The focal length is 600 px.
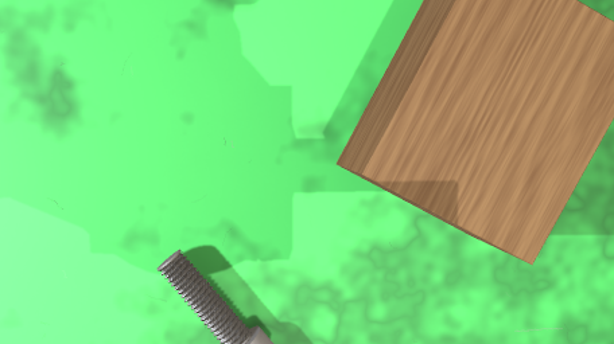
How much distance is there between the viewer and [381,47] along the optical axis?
19.7 centimetres

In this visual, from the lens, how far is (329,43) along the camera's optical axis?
7.67 inches

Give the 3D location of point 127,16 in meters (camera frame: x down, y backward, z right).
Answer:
(-0.049, -0.187, -0.057)

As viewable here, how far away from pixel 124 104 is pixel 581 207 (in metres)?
0.156

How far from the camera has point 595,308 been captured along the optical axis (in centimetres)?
21.1

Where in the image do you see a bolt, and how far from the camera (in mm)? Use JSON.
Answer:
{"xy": [220, 317], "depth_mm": 185}

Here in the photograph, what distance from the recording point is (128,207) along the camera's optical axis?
0.192 meters

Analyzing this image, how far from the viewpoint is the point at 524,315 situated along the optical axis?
0.685ft

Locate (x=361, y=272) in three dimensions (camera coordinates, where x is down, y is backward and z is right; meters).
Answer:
(0.034, -0.202, 0.018)

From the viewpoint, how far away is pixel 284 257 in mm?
198

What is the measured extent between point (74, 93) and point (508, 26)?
0.424ft

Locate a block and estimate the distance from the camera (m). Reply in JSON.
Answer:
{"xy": [496, 104], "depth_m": 0.157}

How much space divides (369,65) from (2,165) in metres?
0.122

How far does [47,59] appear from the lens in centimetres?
18.6

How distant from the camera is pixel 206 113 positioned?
0.192 m
